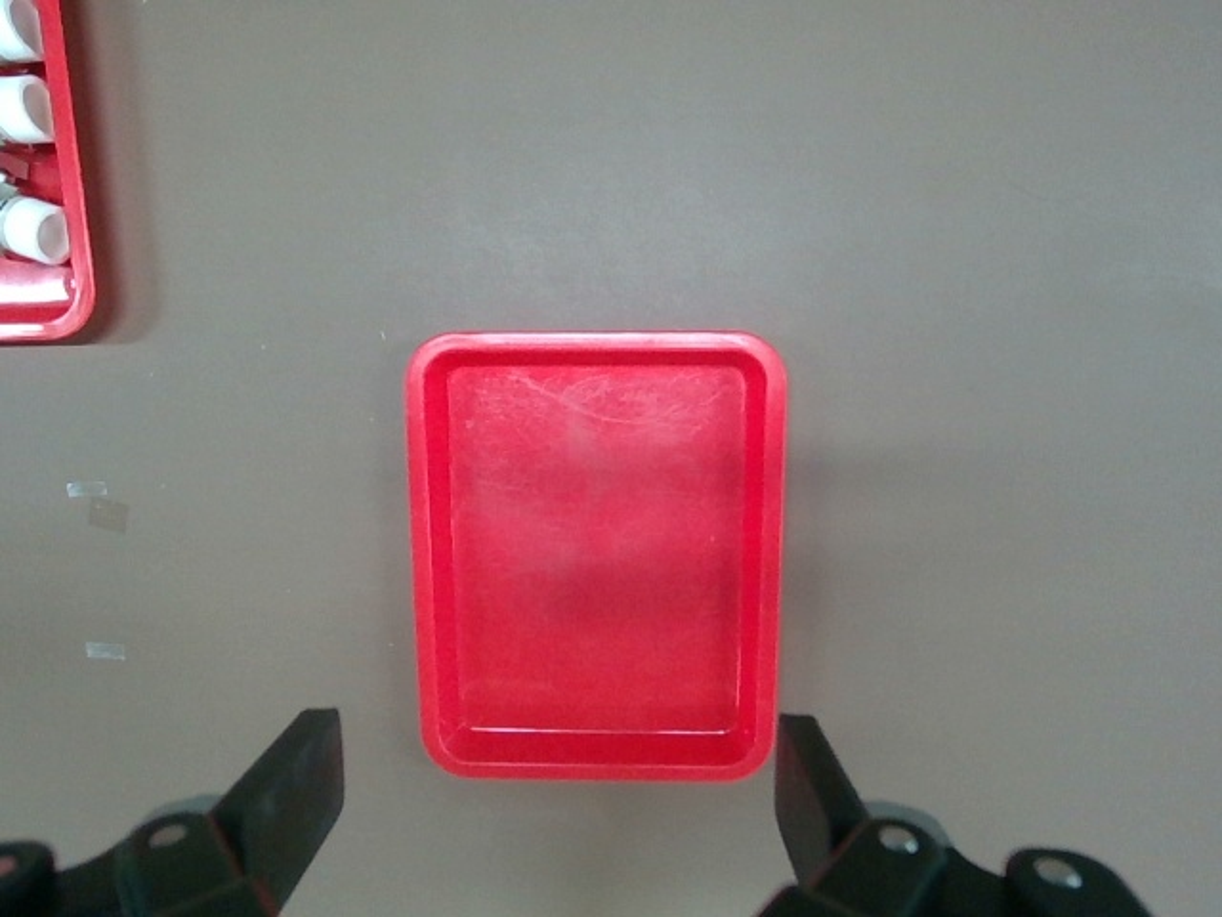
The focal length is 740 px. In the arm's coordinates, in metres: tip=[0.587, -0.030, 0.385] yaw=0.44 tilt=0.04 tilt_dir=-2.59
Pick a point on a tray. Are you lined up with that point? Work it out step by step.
Tray: pixel (596, 476)
Where the gripper would land: (618, 478)
Error right in the picture ≈ -0.016 m
Error up in the picture ≈ 0.002 m
Picture right, in the arm's axes = (cos(yaw), sin(yaw)) = (cos(0.44), sin(0.44)) = (0.905, 0.426)
Picture up, in the arm's axes = (-sin(yaw), cos(yaw)) = (-0.426, 0.905)
Move = error right × picture right + error up × picture up = -0.016 × (0.905, 0.426) + 0.002 × (-0.426, 0.905) = (-0.015, -0.005) m
Target = tip + move = (0.587, -0.030) + (-0.015, -0.005) = (0.572, -0.035) m
Distance to move = √((-0.015)² + (-0.005)²) = 0.016 m
Lined up (within 0.02 m)? 0.016 < 0.02, so yes
